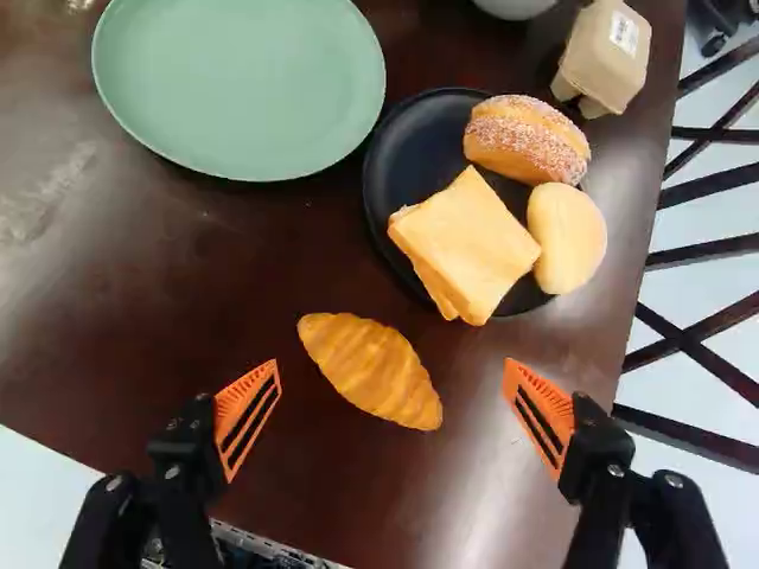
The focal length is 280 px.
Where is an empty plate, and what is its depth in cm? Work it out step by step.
Pixel: (237, 84)
Edges: (97, 91), (384, 91)
Apparent size = 384 - 97 = 287 px
Actual size ≈ 24.2 cm
Depth = focal length × actual size / apparent size = 280 × 24.2 / 287 = 23.6 cm
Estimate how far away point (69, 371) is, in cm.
20.4
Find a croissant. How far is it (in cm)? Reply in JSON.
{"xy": [372, 371], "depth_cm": 21.2}
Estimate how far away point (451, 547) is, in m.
0.247
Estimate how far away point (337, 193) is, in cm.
27.6
